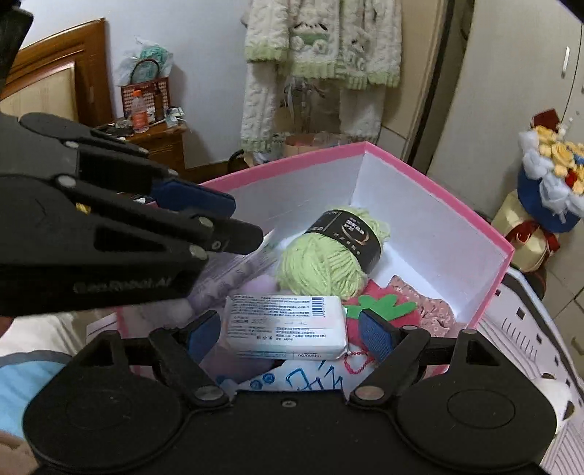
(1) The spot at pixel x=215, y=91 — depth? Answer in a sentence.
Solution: The camera is 1.198 m from the spot at pixel x=215, y=91.
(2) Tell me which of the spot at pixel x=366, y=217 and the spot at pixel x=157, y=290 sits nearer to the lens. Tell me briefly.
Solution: The spot at pixel x=157, y=290, it seems.
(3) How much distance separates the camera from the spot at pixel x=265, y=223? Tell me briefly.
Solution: Approximately 0.278 m.
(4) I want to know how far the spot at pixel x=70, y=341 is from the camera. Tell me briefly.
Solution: 0.202 m.
